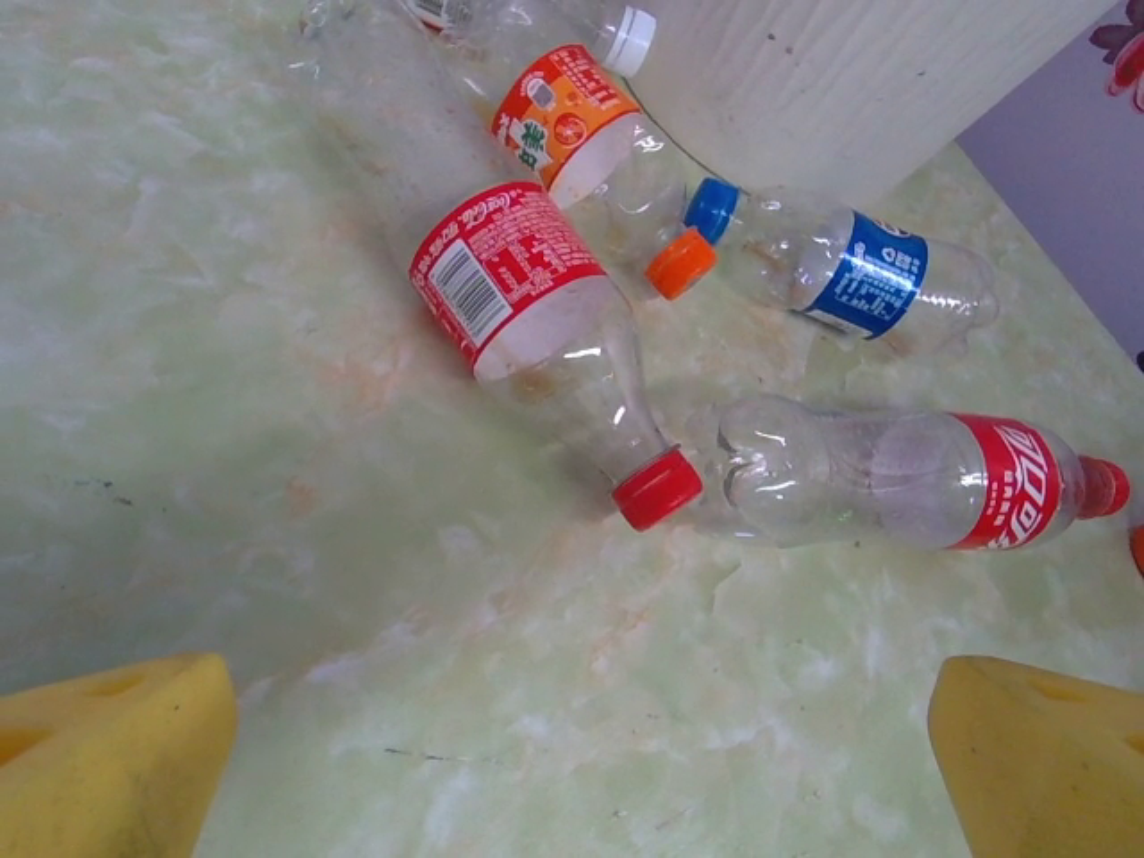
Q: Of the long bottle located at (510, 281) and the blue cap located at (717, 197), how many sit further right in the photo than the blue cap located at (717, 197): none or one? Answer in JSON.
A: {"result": "none"}
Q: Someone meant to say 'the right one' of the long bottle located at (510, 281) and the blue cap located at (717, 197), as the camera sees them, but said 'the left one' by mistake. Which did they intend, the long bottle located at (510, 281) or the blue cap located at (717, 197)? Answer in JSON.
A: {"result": "the blue cap"}
